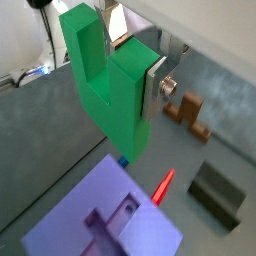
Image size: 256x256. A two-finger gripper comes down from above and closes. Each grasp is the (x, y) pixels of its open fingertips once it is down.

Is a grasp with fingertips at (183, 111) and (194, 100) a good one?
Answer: Yes

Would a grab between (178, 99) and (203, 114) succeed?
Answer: Yes

